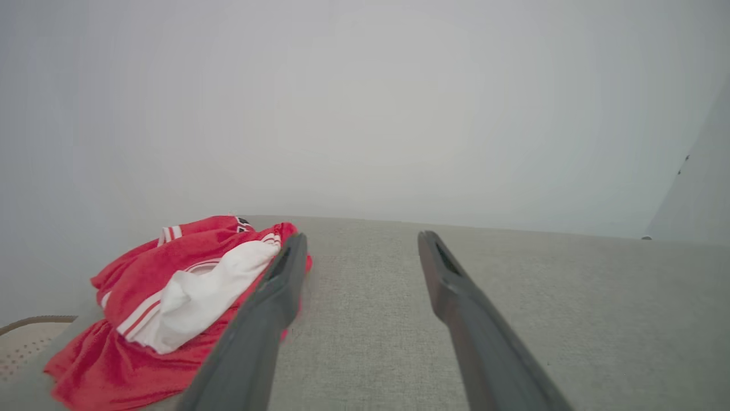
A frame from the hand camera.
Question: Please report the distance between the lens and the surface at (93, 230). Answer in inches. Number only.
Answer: 27.3

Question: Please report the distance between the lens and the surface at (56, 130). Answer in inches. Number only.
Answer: 23.2

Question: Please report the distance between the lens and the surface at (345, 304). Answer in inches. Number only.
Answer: 11.6

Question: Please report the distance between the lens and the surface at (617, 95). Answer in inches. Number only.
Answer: 20.9

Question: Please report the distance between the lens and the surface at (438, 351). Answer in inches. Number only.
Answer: 9.6

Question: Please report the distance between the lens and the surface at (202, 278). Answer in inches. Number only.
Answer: 10.1

